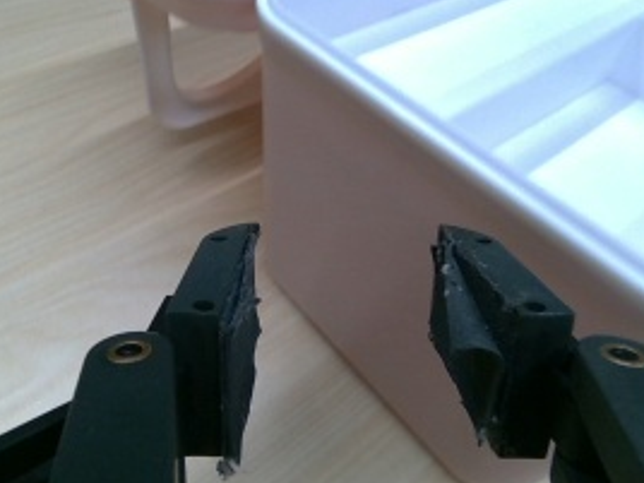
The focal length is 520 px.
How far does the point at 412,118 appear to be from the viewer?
0.397 ft

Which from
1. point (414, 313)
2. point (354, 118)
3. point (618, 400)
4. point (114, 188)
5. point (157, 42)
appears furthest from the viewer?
point (114, 188)

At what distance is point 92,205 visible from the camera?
0.866 ft

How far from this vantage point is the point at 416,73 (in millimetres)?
192

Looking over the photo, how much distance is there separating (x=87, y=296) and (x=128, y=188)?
0.069 m

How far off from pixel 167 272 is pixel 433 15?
0.162 meters

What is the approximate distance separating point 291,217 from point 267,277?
0.057 meters

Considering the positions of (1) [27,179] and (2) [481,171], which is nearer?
(2) [481,171]

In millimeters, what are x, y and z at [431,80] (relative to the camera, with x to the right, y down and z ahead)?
(39, -58, 190)

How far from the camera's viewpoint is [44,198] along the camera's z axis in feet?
0.864

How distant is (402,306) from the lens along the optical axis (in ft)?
0.550

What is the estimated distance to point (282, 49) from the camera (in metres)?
0.145

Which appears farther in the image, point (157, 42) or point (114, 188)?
point (114, 188)

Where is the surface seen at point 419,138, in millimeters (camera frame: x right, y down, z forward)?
(22, -24, 121)

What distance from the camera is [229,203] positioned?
274 mm

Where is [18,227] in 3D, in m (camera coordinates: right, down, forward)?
(-0.150, -0.007, 0.250)

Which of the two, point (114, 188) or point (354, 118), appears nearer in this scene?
point (354, 118)

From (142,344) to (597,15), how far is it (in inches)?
9.56

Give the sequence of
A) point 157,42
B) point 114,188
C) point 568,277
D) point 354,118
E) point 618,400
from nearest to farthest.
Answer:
point 618,400 < point 568,277 < point 354,118 < point 157,42 < point 114,188

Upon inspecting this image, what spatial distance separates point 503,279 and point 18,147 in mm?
291

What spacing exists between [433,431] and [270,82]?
0.134 metres

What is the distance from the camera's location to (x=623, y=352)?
72 millimetres

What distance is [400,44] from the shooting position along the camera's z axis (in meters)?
0.202
